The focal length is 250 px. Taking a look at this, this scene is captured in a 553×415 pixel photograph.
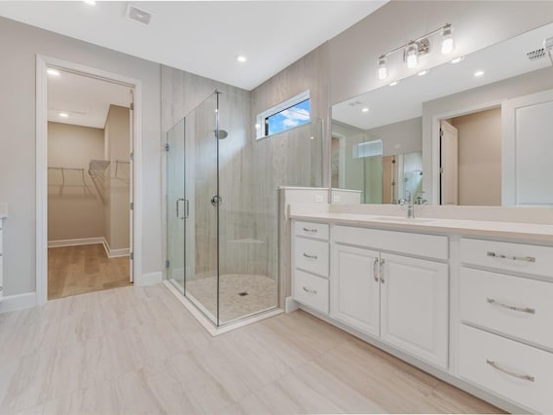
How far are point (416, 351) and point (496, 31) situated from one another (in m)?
1.98

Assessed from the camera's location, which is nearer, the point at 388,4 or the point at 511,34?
the point at 511,34

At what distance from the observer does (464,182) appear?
1698 mm

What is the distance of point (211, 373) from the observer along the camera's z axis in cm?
143

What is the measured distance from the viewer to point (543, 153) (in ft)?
4.67

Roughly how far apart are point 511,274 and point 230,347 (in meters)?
1.59

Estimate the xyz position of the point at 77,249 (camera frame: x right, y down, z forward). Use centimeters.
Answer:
(-386, 82, 482)

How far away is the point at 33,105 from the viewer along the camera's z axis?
2.36 meters

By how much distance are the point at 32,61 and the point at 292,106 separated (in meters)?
2.63

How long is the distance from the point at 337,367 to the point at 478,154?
161 cm

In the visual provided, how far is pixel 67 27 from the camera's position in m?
2.36

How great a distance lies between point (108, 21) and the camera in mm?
2271

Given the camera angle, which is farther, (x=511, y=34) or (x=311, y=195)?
(x=311, y=195)

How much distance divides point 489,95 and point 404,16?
0.93 meters

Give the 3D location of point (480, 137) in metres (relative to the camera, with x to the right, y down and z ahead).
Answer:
(1.32, -0.45, 1.64)

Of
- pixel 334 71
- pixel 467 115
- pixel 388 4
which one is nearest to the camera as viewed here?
pixel 467 115

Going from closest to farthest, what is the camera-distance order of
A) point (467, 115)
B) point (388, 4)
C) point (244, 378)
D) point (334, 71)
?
point (244, 378) → point (467, 115) → point (388, 4) → point (334, 71)

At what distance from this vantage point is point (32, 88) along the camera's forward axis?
7.72 ft

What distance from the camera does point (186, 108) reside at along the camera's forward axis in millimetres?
3194

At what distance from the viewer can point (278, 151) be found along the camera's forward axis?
308cm

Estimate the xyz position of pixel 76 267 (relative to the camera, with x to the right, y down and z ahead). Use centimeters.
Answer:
(-291, 87, 362)

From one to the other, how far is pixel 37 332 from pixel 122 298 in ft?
2.26

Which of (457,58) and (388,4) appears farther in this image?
(388,4)
